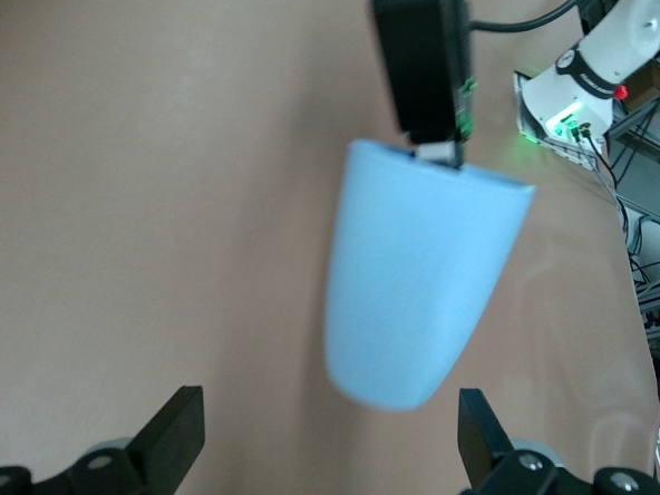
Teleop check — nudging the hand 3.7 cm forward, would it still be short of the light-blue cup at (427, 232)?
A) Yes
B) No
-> A) Yes
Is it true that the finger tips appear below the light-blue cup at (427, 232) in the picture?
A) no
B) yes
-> B) yes
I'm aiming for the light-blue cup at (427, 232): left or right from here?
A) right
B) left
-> A) right
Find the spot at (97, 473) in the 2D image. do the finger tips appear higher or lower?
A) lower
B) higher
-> B) higher
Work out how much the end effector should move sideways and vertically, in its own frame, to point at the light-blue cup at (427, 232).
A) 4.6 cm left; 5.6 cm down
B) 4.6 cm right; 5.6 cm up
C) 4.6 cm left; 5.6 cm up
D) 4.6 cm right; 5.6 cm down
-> B) 4.6 cm right; 5.6 cm up
